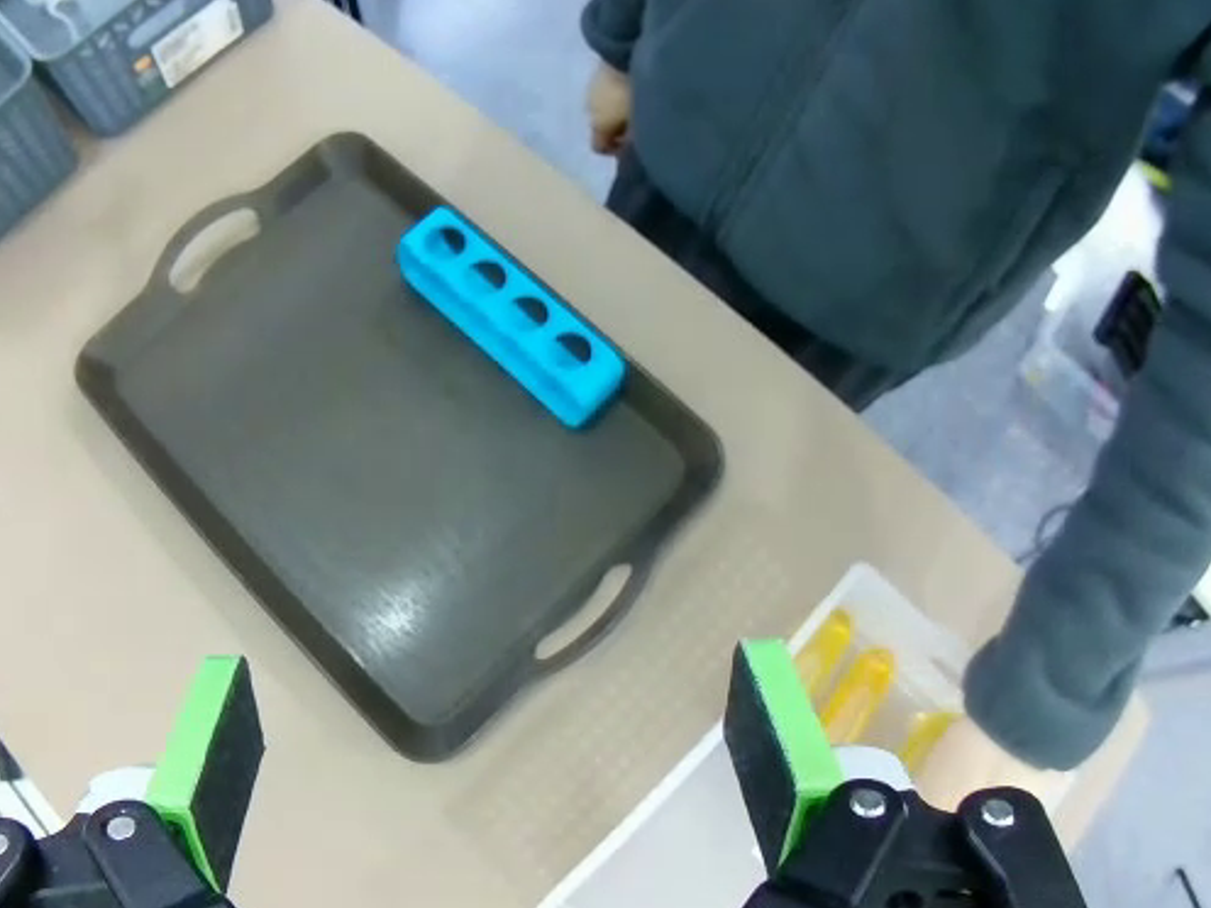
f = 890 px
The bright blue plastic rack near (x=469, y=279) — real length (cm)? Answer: Around 17.4cm long.
